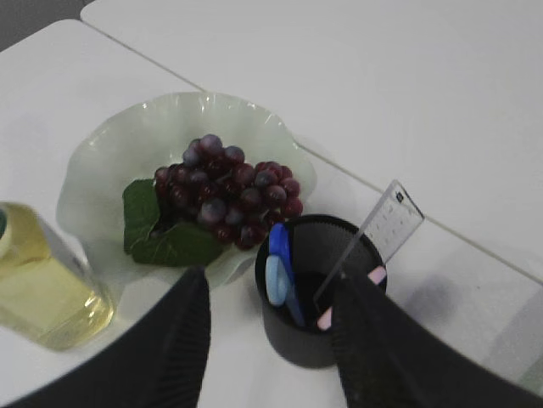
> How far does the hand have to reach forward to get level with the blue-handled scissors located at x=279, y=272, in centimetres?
9.9 cm.
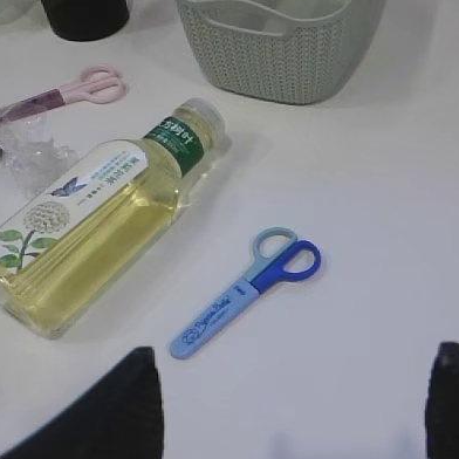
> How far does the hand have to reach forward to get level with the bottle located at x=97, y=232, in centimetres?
24.3 cm.
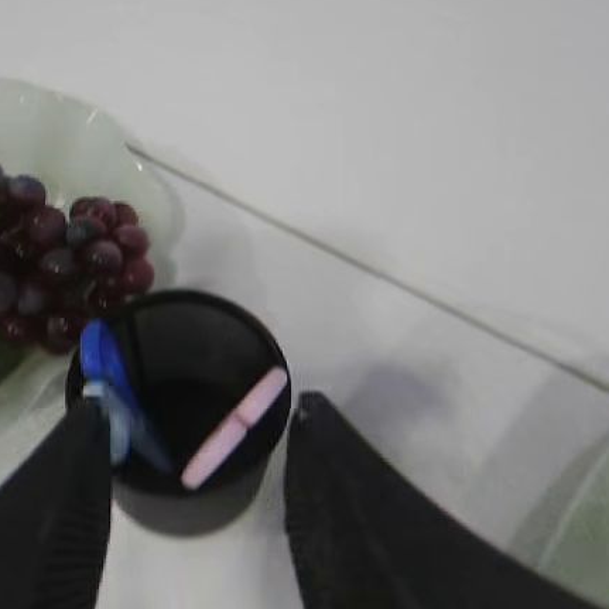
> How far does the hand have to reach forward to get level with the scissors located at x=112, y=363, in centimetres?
11.6 cm.
